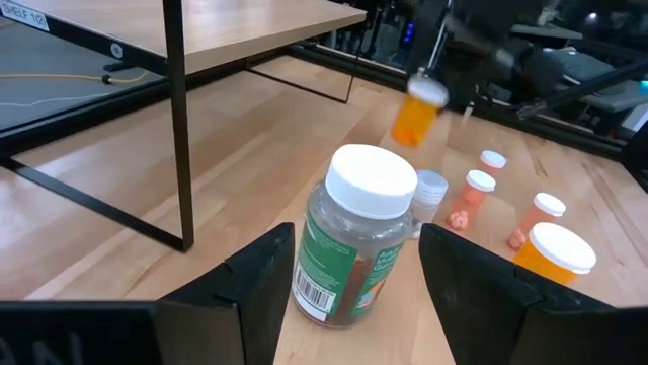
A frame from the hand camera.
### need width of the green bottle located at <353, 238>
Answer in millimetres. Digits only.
58

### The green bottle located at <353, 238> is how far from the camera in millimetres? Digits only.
179

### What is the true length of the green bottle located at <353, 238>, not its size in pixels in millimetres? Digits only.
121

